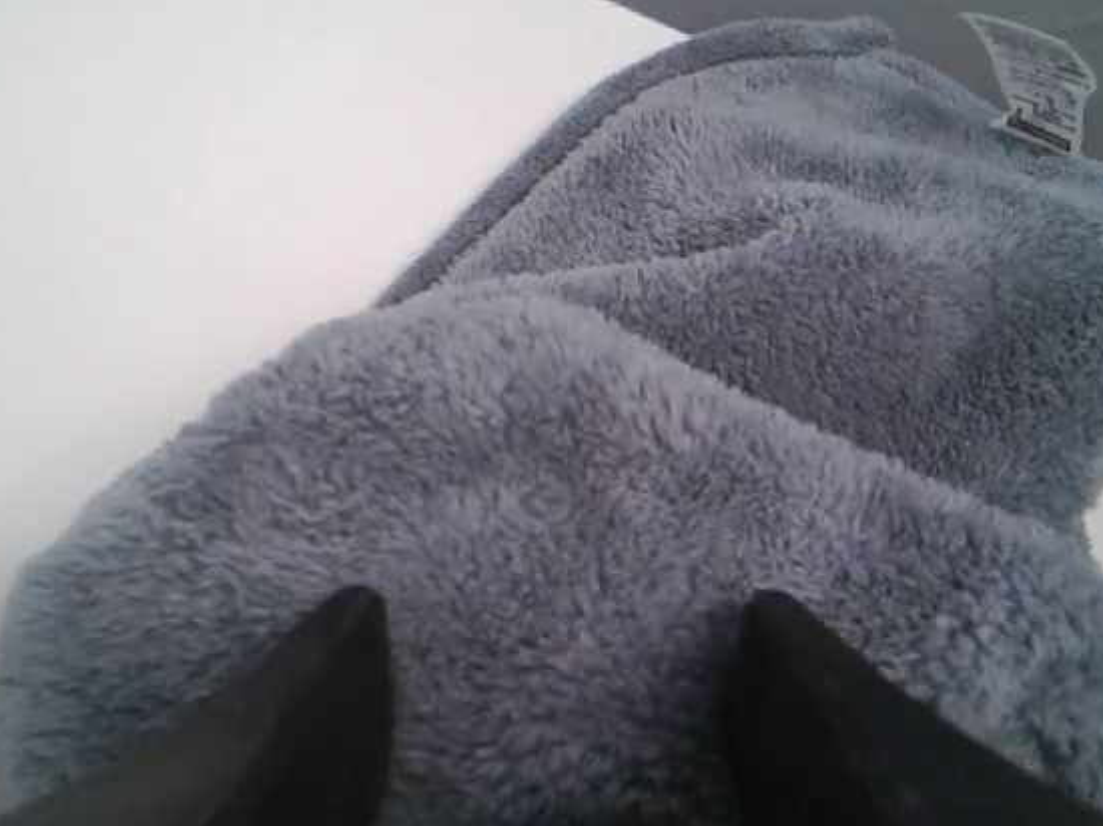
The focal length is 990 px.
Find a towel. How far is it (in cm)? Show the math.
Location: (781, 327)
Edge pixels: (107, 488), (1097, 488)
Span in the image = 1097 − 107 = 990 px
Actual span ≈ 16.2 cm
Distance from the camera = focal length × actual span / span in the image = 990 × 16.2 / 990 = 16.2 cm
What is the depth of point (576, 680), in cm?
11.1
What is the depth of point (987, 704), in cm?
11.5
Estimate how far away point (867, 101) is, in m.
0.262
